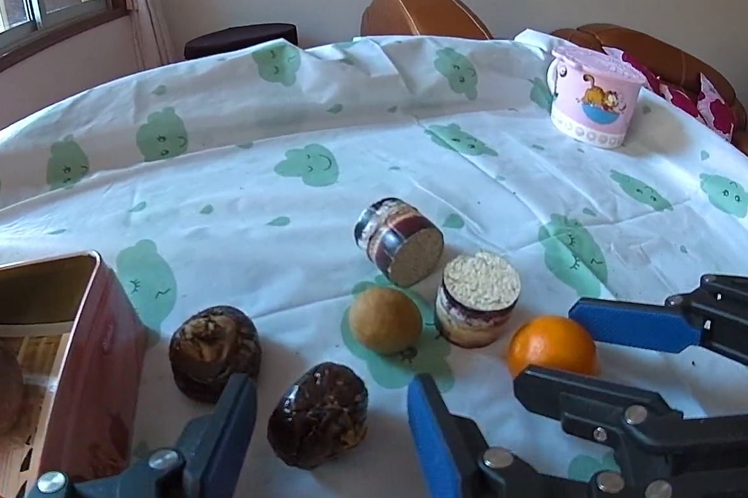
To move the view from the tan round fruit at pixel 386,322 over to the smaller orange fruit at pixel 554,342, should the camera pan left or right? Right
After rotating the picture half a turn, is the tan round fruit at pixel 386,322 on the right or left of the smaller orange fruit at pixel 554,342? Right
